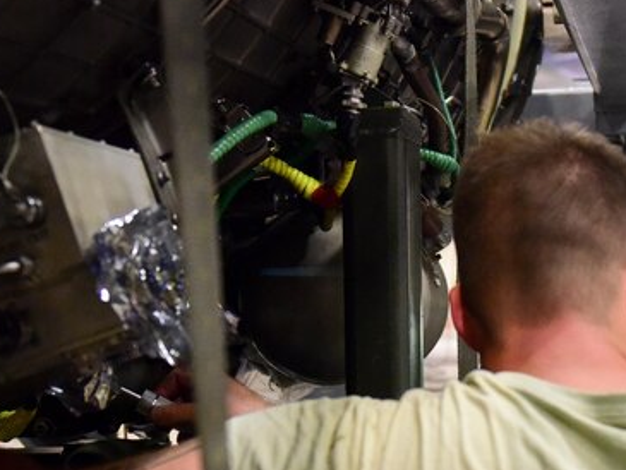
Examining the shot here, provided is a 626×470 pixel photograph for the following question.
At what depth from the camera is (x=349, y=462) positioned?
91 cm

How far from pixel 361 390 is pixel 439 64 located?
867mm

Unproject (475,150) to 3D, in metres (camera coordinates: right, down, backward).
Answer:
(0.16, -0.08, -1.15)

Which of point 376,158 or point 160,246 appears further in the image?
point 376,158

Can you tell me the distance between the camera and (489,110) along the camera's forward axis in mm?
2169

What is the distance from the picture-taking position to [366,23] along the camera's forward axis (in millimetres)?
1534

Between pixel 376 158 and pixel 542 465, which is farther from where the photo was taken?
pixel 376 158

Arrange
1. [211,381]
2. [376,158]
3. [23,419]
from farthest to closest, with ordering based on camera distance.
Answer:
[23,419] → [376,158] → [211,381]

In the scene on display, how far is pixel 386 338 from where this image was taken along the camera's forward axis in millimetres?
1327

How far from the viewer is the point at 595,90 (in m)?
2.53

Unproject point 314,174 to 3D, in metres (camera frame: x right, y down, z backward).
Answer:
(0.00, -0.09, -1.71)

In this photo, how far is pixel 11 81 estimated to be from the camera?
104cm

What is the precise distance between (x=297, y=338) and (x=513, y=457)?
82 centimetres

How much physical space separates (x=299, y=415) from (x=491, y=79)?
4.48 feet

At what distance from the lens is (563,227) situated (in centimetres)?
104

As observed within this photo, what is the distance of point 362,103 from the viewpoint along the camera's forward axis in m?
1.58

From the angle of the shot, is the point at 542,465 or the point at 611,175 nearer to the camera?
the point at 542,465

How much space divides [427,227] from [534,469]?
3.57 ft

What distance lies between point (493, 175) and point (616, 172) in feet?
0.38

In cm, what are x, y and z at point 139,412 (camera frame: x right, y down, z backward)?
(-24, 24, -158)

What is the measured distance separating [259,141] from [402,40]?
0.47m

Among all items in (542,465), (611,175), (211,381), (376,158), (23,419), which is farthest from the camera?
(23,419)

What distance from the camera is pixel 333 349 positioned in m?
1.70
